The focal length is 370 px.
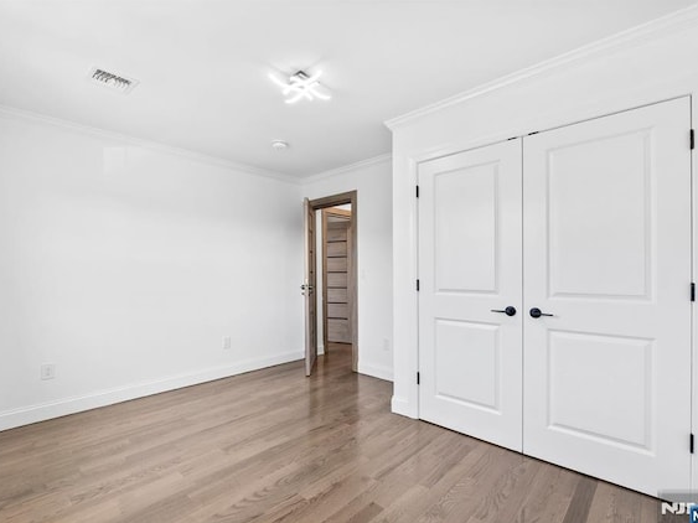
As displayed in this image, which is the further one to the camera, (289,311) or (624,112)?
(289,311)

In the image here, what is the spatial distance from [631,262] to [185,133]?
352 centimetres

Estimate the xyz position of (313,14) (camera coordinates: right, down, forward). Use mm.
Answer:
(-181, -1236, 1841)

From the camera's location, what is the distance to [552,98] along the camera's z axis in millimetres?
2340

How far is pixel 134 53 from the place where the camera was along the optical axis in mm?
2127

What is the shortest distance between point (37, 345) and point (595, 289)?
4006 millimetres

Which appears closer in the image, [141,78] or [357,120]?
[141,78]

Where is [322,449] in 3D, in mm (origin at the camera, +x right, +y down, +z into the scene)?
(-176, 1256, 2453)

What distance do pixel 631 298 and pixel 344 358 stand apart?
3.53 metres

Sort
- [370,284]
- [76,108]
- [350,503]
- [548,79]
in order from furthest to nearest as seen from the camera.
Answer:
[370,284] → [76,108] → [548,79] → [350,503]

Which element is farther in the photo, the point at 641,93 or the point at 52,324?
the point at 52,324

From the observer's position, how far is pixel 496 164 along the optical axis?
256 cm

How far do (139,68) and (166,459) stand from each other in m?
2.48

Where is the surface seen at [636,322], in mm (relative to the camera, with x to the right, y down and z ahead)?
(1555, 333, 2033)

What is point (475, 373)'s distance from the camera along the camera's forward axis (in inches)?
104

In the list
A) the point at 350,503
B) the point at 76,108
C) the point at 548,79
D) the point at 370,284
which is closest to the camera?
the point at 350,503

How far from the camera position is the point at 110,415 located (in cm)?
301

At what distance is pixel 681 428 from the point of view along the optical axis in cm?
191

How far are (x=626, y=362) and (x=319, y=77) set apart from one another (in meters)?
2.49

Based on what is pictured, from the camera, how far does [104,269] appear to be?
129 inches

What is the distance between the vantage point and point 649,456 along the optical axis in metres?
1.99

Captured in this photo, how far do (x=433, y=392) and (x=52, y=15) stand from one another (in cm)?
328

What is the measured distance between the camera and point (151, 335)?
3.57m
